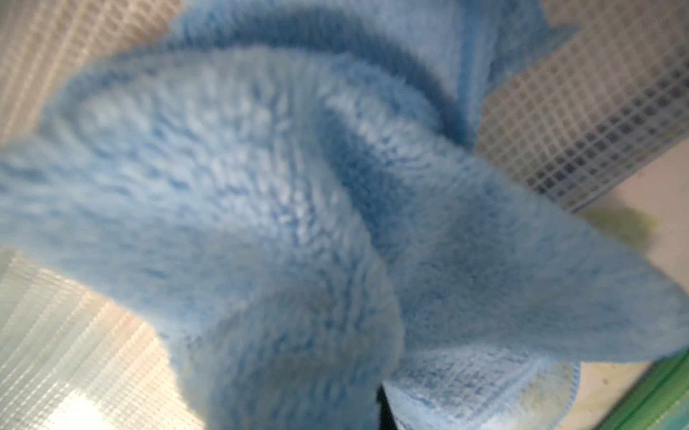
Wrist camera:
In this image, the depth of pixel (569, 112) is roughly 7 cm.
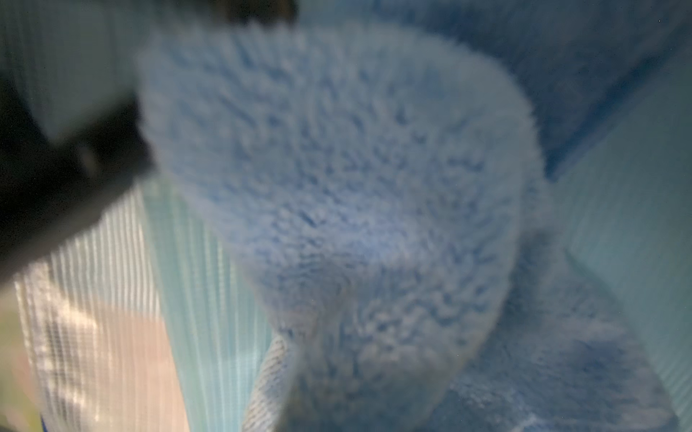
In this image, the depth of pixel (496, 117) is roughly 8 cm.
